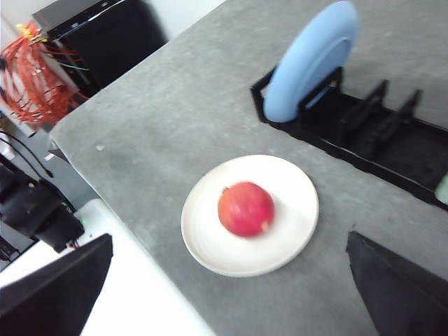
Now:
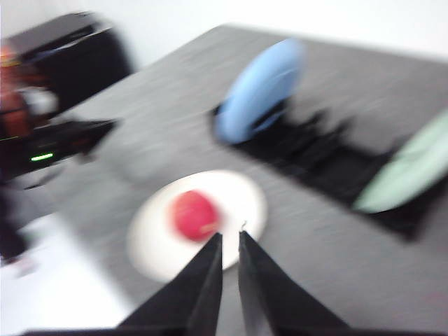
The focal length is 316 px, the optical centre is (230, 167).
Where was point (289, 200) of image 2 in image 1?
[348, 187]
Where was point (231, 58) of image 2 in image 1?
[268, 21]
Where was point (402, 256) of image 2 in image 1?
out of view
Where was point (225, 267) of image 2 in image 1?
[280, 265]
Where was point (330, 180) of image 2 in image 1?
[395, 162]
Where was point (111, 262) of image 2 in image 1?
[157, 254]
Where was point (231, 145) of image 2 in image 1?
[278, 123]
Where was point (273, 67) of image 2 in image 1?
[331, 33]
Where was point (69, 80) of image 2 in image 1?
[97, 54]
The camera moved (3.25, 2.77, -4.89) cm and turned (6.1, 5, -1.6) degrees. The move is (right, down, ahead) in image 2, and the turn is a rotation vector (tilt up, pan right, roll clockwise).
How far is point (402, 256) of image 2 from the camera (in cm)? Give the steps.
In image 1: out of view, so can't triangulate
Estimated depth ≈ 41.9 cm
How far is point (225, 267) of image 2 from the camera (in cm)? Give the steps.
In image 1: (280, 265)
Lens distortion: small
Corrected for the turn = (280, 265) rotated by (-6.1, -5, 1.6) degrees = (250, 303)
Disparity in y = 303 - 267 = 36 px
Pixels from centre = 303 - 167 = 136 px
Depth = (focal length · move down - pixels from centre · move ahead) / disparity = (316 · 2.77 - 136 · (-4.89)) / 36 = (875.32 - (-665.04)) / 36 = 1540.36 / 36 = 42.8 cm
